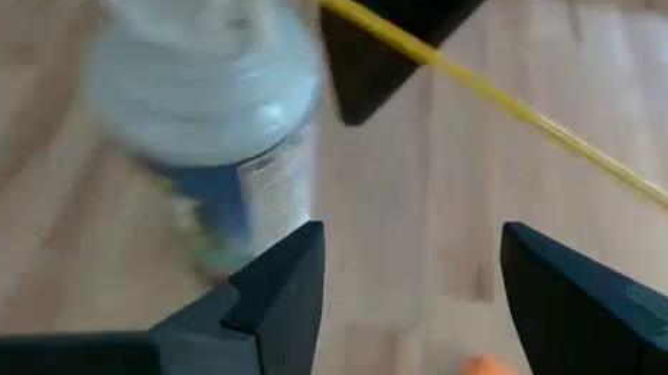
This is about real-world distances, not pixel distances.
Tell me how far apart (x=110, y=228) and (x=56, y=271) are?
0.111 ft

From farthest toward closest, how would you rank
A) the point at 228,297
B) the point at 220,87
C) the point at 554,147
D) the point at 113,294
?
the point at 554,147 → the point at 113,294 → the point at 220,87 → the point at 228,297

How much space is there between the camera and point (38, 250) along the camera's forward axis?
0.276 m

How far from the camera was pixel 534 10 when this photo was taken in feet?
1.278

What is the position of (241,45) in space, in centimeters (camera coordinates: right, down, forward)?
(-2.7, -4.2, 13.8)

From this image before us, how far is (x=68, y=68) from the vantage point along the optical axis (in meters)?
0.332

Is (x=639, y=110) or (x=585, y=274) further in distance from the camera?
(x=639, y=110)

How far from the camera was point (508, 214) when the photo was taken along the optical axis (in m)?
0.303

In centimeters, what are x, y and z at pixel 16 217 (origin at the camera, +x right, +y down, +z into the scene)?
(-18.0, 1.6, 28.4)

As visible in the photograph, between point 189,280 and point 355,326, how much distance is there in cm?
9.7

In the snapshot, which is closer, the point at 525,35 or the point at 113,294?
the point at 113,294

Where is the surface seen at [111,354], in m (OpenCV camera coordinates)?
(-0.016, 0.012, 0.036)

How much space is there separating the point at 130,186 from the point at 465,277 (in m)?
0.212

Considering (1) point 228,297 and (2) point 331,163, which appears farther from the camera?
(2) point 331,163

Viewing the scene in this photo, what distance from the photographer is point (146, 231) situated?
0.933ft

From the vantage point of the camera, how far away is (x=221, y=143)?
157mm

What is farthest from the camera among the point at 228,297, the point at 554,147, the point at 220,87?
the point at 554,147

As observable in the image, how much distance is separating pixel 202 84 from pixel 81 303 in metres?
0.178

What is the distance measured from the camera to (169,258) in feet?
0.911

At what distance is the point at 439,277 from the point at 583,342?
8.50 inches

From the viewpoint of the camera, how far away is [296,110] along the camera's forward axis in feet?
0.536

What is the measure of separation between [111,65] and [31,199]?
18.0 cm

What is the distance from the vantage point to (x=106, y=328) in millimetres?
260
